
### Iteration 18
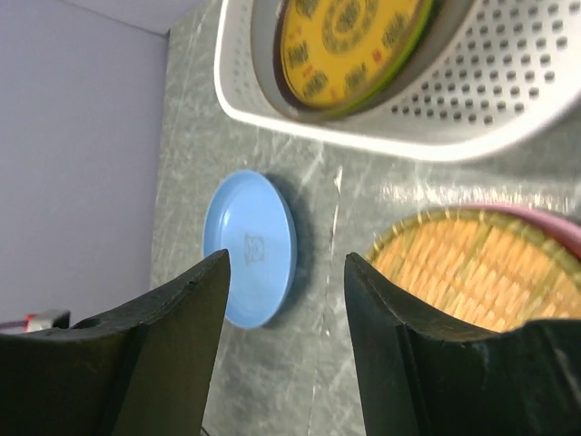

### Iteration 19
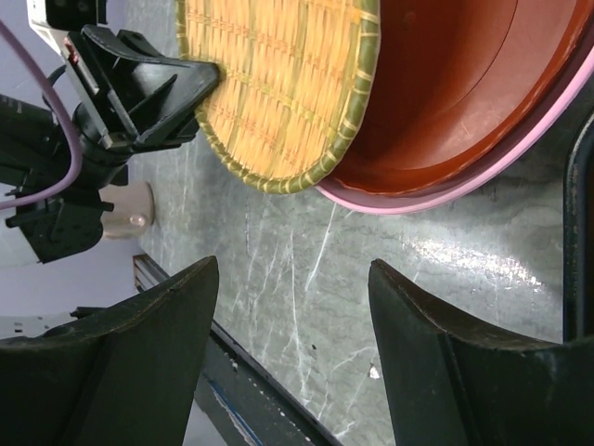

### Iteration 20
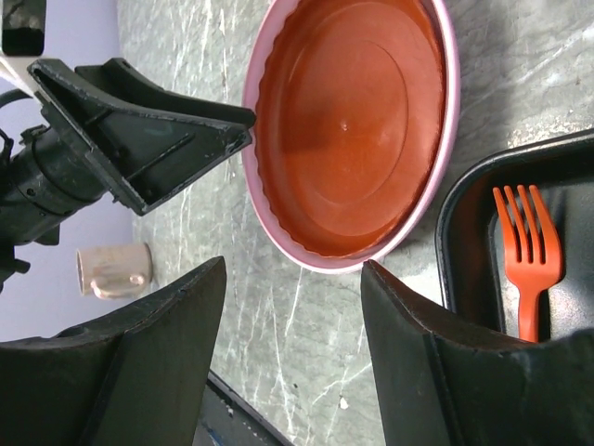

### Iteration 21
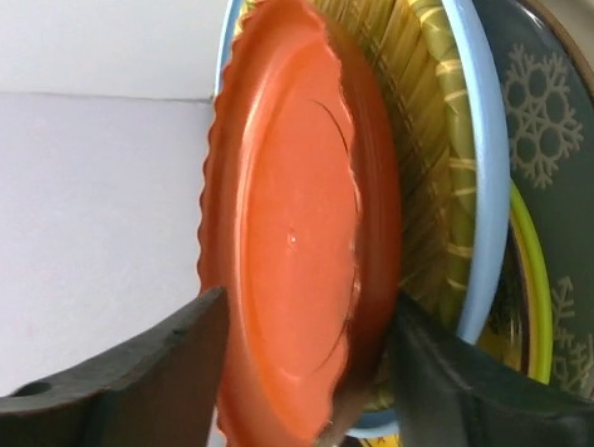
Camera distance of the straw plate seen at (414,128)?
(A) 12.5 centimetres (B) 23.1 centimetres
A
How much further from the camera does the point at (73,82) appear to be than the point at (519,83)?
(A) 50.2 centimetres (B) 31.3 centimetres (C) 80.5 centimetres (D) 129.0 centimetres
A
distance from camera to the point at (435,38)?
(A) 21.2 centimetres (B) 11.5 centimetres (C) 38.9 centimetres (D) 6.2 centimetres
B
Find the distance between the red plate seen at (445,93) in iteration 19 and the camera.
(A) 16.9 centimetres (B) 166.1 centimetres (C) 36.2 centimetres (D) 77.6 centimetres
A
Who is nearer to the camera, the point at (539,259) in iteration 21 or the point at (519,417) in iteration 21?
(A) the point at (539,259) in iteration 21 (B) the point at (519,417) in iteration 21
B
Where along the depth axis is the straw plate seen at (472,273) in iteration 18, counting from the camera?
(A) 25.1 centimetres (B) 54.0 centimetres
A
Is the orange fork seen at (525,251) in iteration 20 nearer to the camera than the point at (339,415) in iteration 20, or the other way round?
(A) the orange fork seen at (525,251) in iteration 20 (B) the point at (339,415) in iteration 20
A
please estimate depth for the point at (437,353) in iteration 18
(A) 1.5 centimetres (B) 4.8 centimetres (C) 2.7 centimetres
B
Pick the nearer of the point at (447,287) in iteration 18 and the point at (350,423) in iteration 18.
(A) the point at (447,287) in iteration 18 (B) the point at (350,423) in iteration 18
A
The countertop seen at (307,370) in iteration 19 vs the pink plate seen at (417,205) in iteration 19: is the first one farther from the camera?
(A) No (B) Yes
B
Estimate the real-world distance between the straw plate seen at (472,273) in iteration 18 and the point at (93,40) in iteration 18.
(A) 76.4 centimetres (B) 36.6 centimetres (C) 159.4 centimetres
A
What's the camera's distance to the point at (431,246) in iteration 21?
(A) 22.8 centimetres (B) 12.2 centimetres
B
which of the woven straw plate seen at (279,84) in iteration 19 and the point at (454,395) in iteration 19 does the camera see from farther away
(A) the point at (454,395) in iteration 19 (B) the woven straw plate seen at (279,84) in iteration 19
B
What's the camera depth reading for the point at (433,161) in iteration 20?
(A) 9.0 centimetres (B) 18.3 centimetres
B
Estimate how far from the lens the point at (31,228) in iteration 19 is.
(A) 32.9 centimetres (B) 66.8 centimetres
A
